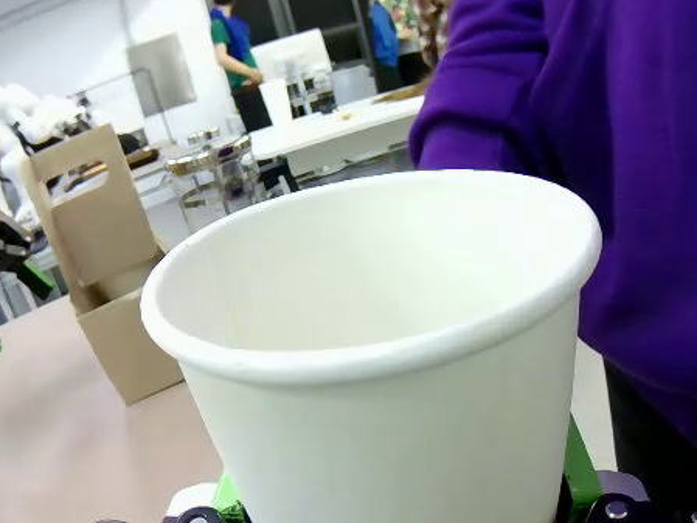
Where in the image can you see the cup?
(374, 368)

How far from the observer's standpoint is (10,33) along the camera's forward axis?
195.17 inches

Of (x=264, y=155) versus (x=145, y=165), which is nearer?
(x=264, y=155)

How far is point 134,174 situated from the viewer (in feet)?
6.251

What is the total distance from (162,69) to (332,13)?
2.070 metres

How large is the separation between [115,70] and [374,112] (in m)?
4.846

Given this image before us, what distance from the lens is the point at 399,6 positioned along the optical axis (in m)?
4.073

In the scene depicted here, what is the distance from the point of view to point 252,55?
4.105m

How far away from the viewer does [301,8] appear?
6.045m

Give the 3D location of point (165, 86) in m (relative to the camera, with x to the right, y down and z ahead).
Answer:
(-1.963, -1.879, 5.644)

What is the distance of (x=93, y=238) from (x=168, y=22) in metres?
5.960

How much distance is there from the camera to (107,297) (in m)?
0.538

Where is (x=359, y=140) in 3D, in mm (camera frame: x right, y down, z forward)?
(29, -337, 1548)

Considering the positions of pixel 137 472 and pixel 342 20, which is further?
pixel 342 20

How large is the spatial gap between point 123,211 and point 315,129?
1268 mm

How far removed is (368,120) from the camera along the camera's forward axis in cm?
159.9

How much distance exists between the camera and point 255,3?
5.847 meters

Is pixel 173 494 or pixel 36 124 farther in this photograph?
pixel 36 124
